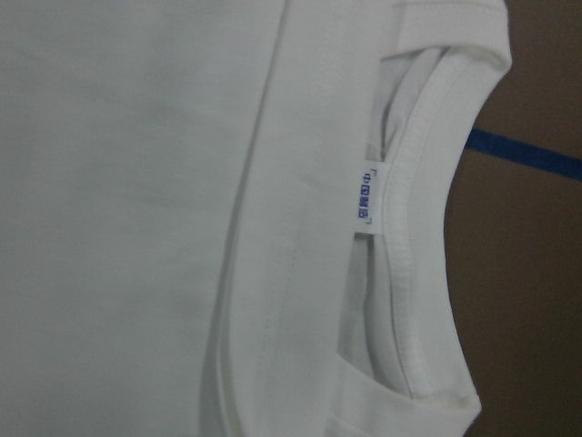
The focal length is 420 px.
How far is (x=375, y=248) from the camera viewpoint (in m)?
0.171

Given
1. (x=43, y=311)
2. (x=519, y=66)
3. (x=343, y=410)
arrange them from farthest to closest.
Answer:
(x=519, y=66) > (x=343, y=410) > (x=43, y=311)

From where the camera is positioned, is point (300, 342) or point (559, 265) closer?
point (300, 342)

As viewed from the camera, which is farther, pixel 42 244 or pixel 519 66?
pixel 519 66

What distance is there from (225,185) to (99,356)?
7.4 cm

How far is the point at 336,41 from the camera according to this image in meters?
0.168

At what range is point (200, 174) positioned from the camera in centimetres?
15.6

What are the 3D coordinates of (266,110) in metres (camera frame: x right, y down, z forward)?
(-0.010, -0.041, 0.161)

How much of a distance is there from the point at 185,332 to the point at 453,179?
0.126m

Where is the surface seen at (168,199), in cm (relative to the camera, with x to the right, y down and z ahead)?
(-4.5, -0.6, 15.3)

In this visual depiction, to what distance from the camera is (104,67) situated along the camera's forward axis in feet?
0.493

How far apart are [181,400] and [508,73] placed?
19.3cm

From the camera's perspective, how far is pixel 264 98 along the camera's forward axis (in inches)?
6.38

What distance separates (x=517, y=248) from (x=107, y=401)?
6.96 inches

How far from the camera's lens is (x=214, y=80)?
158mm

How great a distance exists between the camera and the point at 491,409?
182 mm

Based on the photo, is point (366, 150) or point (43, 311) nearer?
point (43, 311)

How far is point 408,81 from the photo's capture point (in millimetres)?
178

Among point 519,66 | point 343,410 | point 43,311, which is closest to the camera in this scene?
point 43,311

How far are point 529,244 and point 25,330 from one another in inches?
8.02

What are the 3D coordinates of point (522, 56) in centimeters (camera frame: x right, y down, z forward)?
(10.5, -7.3, 19.0)

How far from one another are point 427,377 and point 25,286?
6.10 inches

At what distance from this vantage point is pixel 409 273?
0.567 ft
